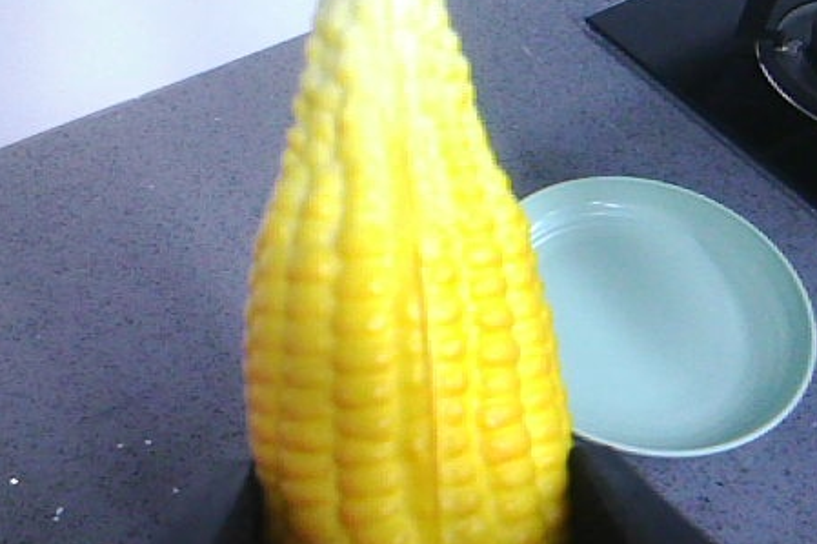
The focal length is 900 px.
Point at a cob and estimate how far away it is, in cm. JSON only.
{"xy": [406, 402], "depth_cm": 9.8}
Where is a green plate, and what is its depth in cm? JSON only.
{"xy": [685, 326], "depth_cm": 52.6}
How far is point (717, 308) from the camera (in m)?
0.53
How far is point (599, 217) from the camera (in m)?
0.57
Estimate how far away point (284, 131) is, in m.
0.62
